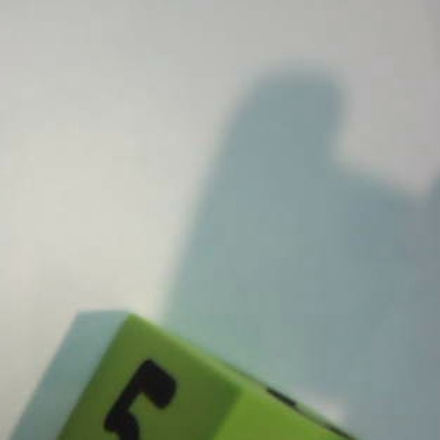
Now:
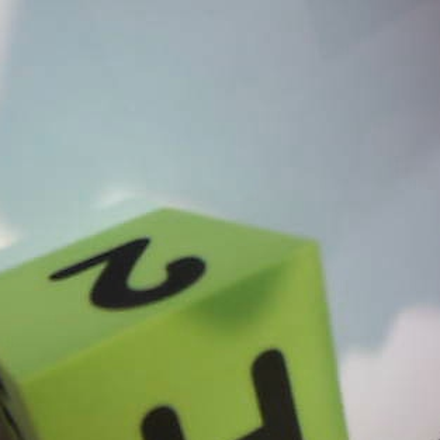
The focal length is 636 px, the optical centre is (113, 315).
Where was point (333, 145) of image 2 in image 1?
out of view
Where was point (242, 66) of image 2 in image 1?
[399, 186]
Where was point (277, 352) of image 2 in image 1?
moved
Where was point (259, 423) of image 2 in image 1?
moved
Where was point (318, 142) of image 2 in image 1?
out of view
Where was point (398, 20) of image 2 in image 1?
out of view
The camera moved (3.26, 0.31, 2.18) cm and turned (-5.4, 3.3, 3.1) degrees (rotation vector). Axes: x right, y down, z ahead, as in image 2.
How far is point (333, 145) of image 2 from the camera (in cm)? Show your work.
Match in image 1: out of view, so can't triangulate
Estimated depth ≈ 15.5 cm
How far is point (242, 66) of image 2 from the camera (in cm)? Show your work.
Match in image 1: (399, 186)
Lens distortion: small
Without the rotation = (399, 186) rotated by (5.4, -3.3, -3.1) degrees = (354, 112)
Shift in x = 354 - 242 = 112 px
Pixels from centre = 354 - 113 = 241 px
Depth = (focal length · move right - pixels from centre · move ahead) / shift = (636 · 3.26 - 241 · 2.18) / 112 = (2073.36 - 525.38) / 112 = 1547.98 / 112 = 13.8 cm
